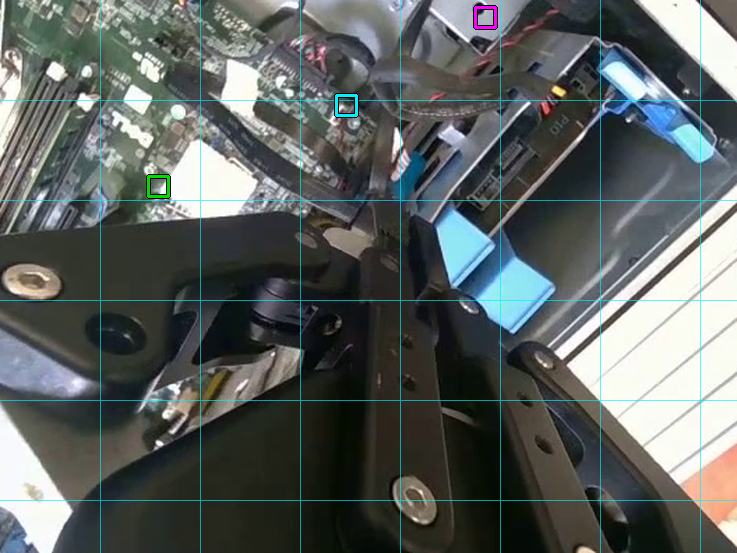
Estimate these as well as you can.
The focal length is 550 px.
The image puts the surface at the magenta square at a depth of 219mm.
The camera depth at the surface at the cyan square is 311mm.
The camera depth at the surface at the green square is 337mm.
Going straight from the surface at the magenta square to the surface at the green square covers 218mm.
